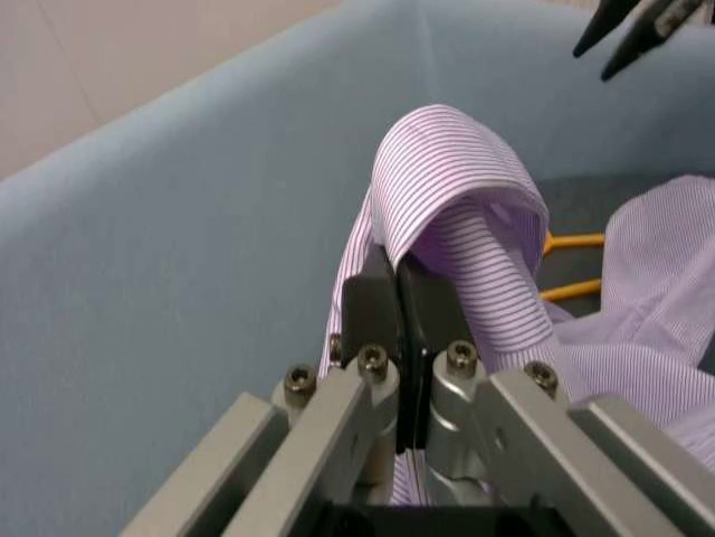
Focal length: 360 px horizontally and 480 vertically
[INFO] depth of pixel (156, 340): 0.47 m.
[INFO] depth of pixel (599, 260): 0.49 m.
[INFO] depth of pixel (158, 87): 0.57 m.
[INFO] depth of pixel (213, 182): 0.51 m.
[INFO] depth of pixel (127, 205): 0.44 m.
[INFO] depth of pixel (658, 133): 0.57 m.
